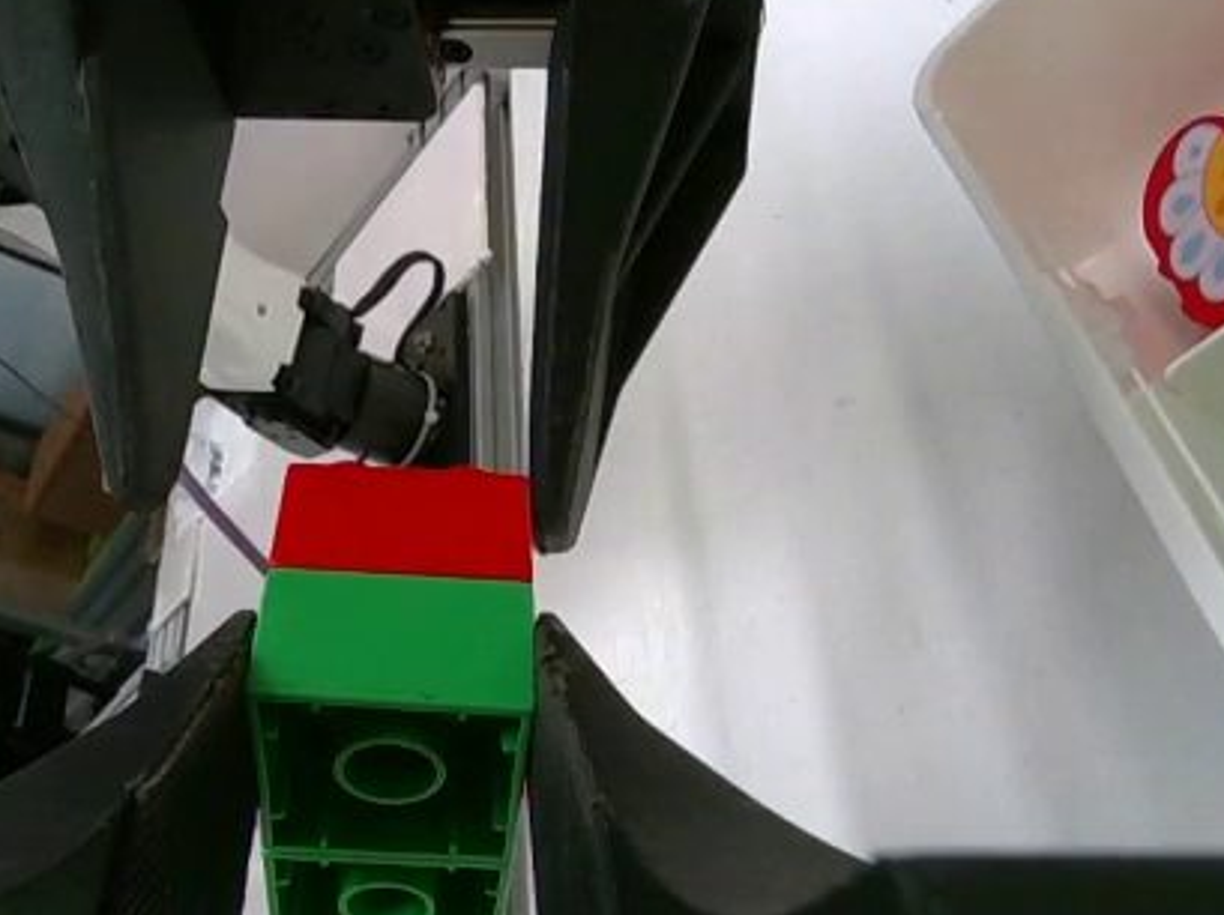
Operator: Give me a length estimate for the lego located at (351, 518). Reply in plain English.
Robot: Roughly 1.2 inches at its longest.
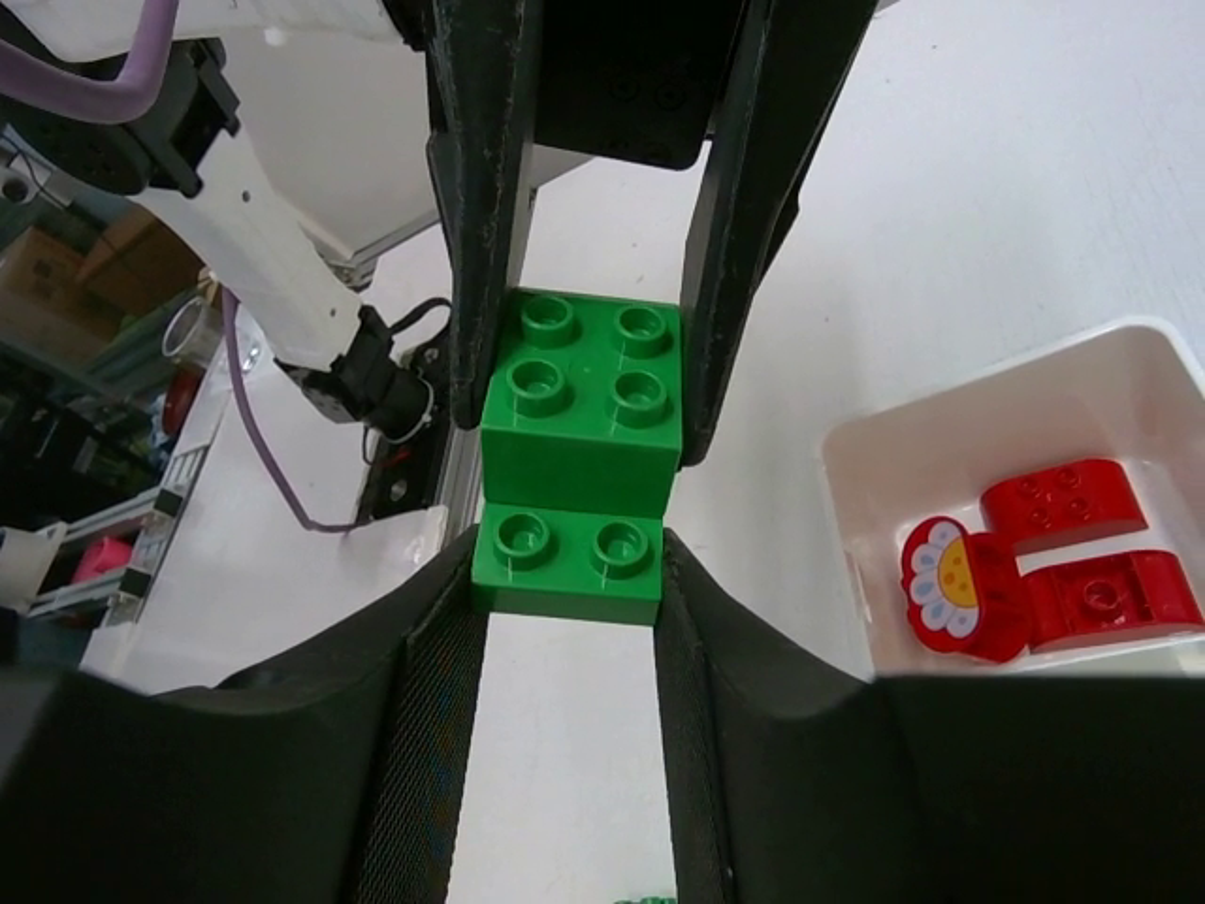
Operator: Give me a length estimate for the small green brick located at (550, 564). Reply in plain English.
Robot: Roughly 1.2 inches at its longest.
